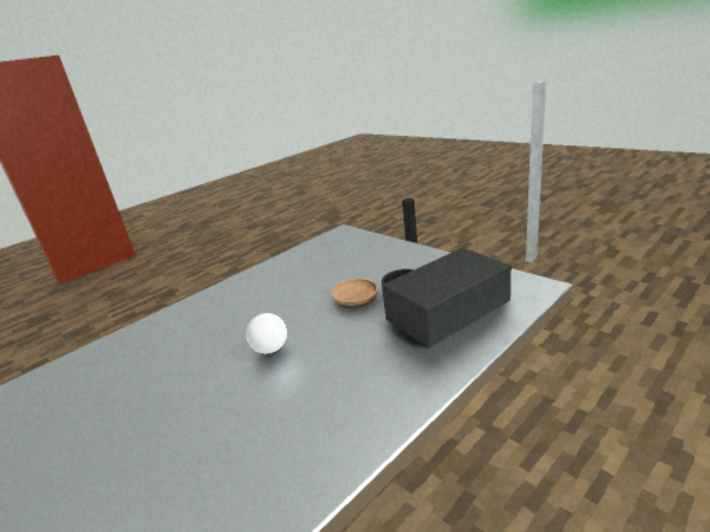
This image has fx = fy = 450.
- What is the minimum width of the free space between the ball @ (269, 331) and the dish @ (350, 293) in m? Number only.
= 0.109
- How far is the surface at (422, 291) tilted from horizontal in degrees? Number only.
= 0
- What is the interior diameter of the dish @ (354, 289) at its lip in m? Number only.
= 0.072
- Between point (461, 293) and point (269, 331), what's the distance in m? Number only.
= 0.266
